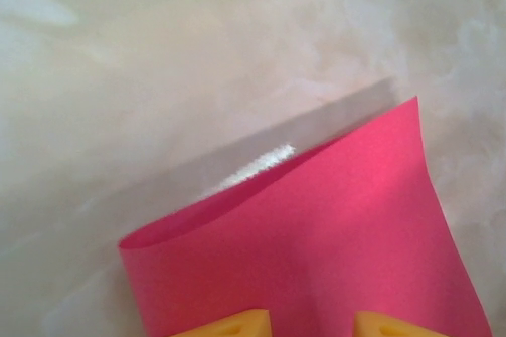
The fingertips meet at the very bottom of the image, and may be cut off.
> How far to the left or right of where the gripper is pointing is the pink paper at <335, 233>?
Right by 7 millimetres.
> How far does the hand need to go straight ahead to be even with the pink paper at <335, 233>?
22 millimetres.
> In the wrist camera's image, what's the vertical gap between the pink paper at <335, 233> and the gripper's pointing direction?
Up by 13 millimetres.
